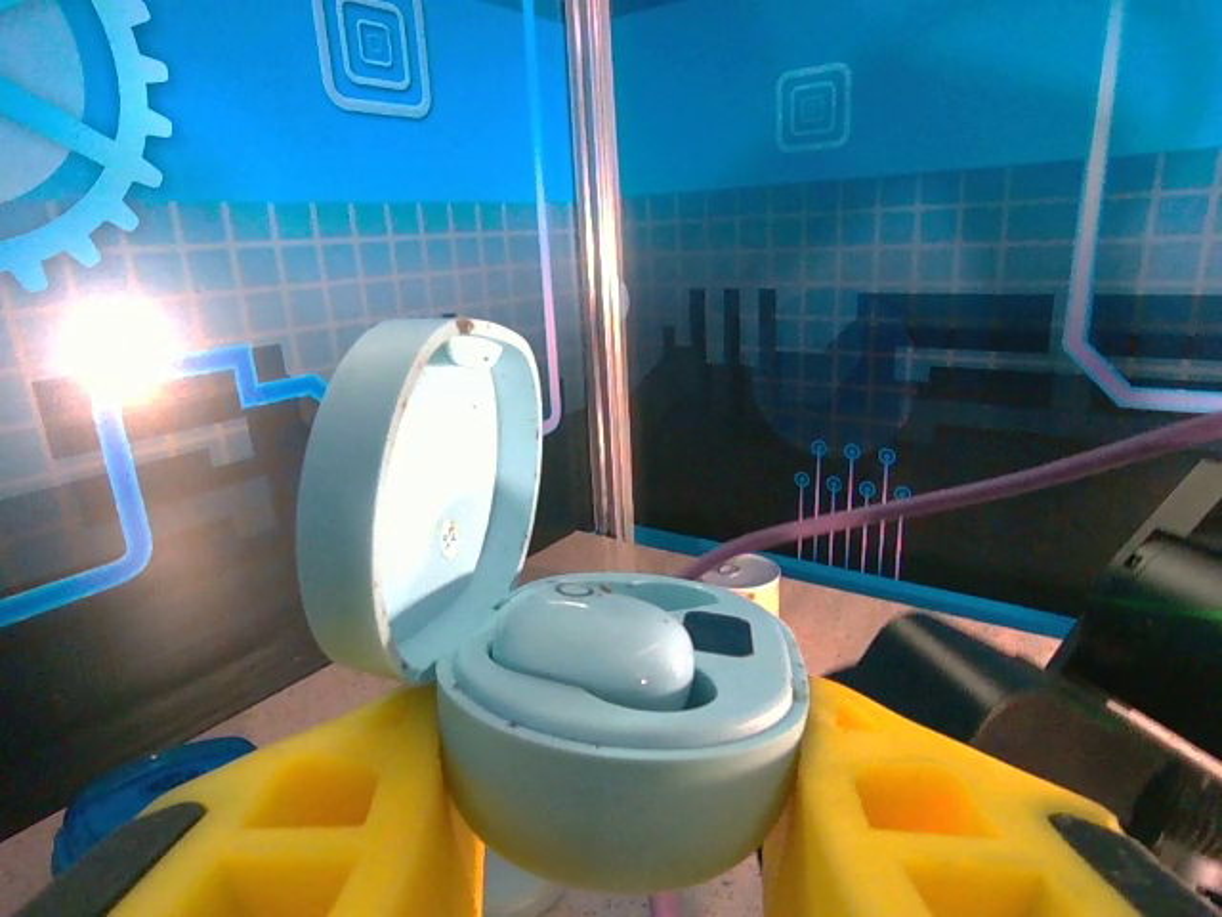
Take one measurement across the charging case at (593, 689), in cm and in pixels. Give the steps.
Physical size ~ 5.8 cm
Opposite edges: (325, 395), (745, 855)
Apparent size = sqrt((745 - 325)**2 + (855 - 395)**2) = 623 px
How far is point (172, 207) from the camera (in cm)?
53.1
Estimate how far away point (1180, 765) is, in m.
0.15
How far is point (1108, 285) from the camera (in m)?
0.62
